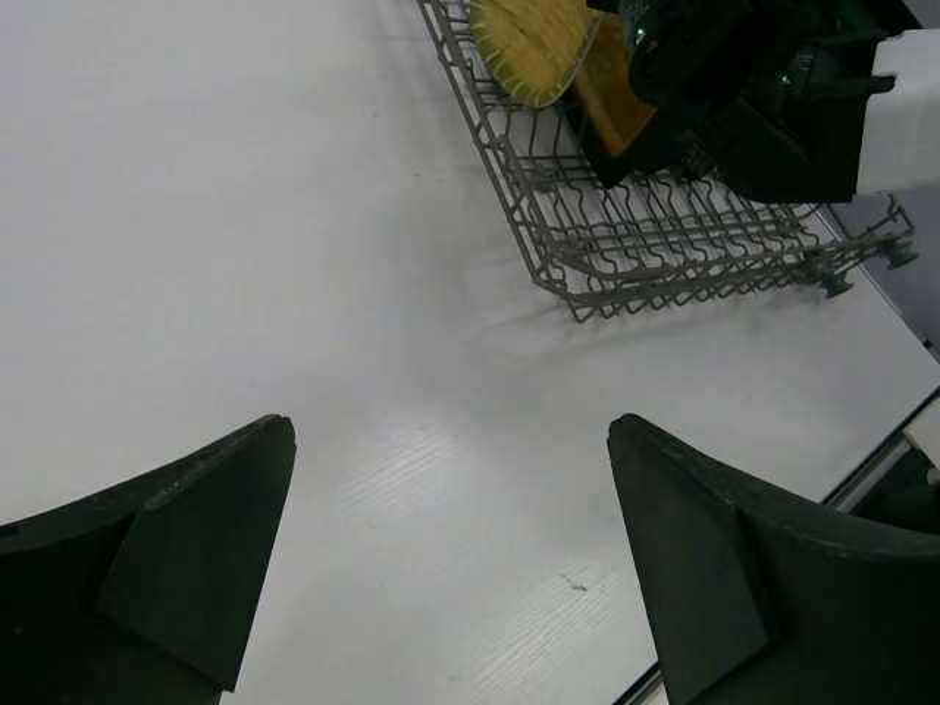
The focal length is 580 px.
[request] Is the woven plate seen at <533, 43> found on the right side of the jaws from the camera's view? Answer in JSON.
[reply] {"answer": true}
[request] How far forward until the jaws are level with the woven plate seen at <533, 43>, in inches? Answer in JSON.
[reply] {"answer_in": 16.8}
